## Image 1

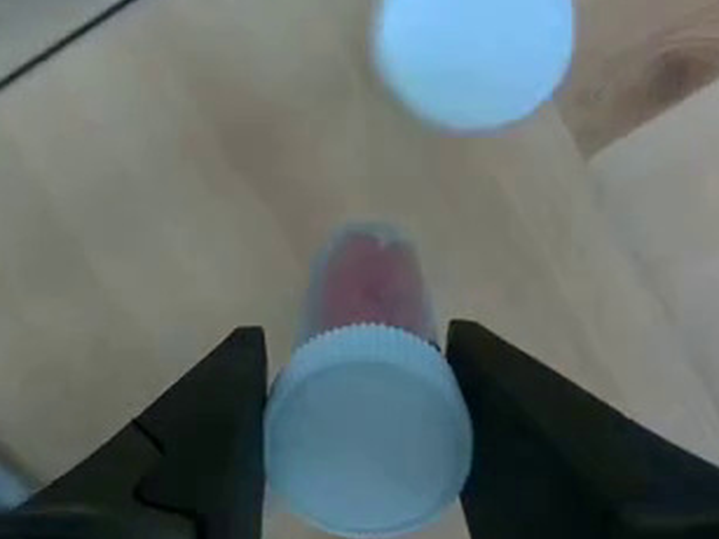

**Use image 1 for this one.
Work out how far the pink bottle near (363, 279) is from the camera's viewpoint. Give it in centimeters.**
~12.0 centimeters

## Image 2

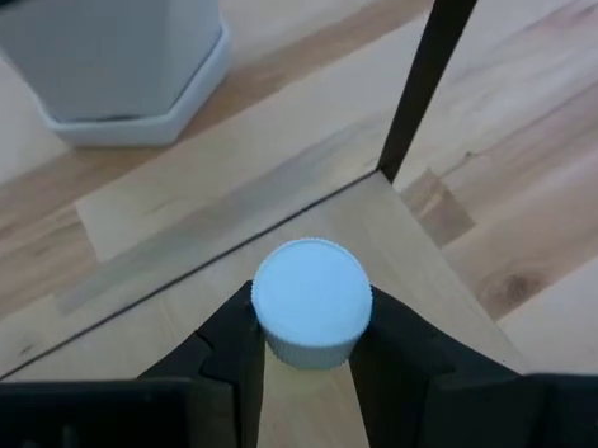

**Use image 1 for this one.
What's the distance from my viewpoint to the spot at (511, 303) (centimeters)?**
~18.0 centimeters

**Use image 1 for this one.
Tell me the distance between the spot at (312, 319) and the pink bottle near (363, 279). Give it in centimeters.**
~1.3 centimeters

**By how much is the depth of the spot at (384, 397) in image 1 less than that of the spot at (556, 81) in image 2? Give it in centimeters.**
17.6 centimeters

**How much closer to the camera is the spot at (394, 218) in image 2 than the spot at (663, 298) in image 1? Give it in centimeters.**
5.0 centimeters

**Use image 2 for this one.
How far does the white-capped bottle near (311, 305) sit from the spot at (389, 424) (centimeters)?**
~2.7 centimeters

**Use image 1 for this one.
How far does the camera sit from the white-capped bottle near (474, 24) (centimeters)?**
~10.1 centimeters

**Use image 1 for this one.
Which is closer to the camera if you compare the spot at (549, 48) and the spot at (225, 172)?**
The spot at (549, 48)

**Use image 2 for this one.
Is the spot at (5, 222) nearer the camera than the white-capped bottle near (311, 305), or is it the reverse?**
The white-capped bottle near (311, 305)

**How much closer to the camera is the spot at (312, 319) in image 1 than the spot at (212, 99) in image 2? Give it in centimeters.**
14.5 centimeters

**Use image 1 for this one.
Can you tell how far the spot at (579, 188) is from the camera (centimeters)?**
~17.3 centimeters

